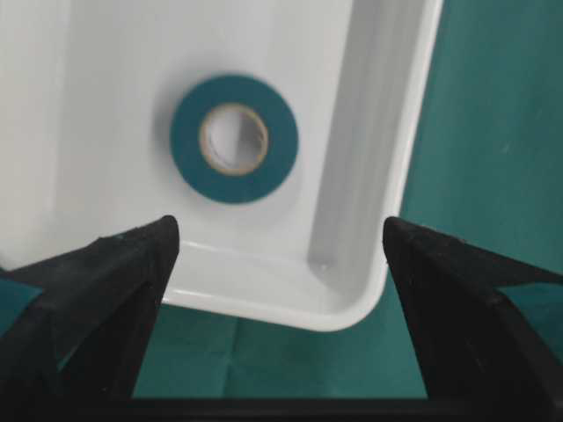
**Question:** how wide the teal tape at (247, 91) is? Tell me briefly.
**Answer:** Close to 0.068 m.

